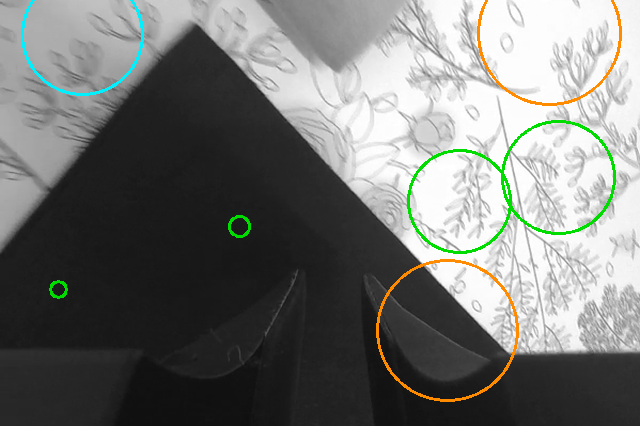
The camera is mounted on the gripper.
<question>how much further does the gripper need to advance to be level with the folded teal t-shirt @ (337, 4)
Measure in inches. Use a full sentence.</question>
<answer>For the fingertips to be even with the folded teal t-shirt @ (337, 4), the arm must advance 1.7 inches.</answer>
